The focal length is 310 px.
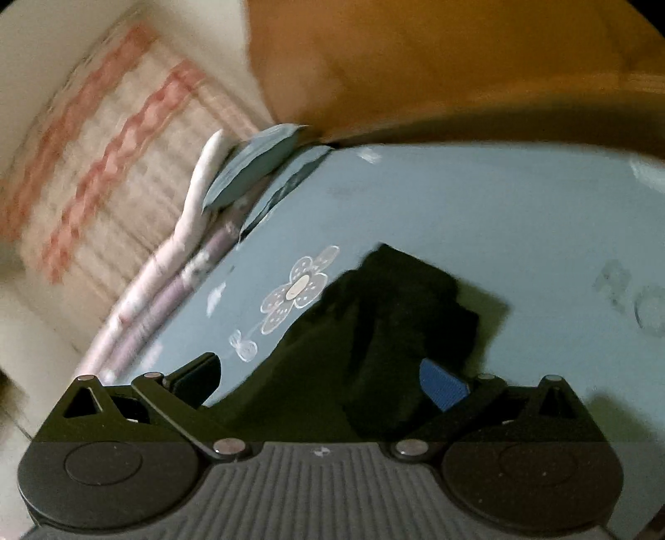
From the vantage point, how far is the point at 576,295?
13.7 cm

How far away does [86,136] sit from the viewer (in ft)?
5.923

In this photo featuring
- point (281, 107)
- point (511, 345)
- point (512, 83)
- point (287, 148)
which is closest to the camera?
point (511, 345)

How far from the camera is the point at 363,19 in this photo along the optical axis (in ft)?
1.029

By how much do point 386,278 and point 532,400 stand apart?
0.127m

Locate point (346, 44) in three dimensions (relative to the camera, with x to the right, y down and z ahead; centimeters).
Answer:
(3.8, -40.4, 40.3)

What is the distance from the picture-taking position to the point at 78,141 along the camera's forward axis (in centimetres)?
179.5

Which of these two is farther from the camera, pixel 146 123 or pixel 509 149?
pixel 146 123

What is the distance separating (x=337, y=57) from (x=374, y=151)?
21.7 cm

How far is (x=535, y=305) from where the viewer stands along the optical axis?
0.515 feet

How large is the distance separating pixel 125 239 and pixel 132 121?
39.46 inches

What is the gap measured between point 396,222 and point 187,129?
2358mm

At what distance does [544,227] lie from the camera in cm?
18.2

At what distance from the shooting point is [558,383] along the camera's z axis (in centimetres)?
7.5

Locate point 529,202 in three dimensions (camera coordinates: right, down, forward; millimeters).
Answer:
(169, -68, 207)

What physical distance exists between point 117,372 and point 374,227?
51.00 inches

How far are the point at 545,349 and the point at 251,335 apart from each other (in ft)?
1.245

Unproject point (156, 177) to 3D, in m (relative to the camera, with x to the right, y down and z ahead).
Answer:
(-1.328, -0.867, 2.120)

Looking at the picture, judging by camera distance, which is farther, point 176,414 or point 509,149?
point 509,149

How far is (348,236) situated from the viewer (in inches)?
16.60

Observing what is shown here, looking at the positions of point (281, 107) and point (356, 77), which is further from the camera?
point (281, 107)

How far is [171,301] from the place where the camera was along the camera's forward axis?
1.067 m

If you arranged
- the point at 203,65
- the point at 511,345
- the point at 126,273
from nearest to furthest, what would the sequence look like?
the point at 511,345 < the point at 203,65 < the point at 126,273
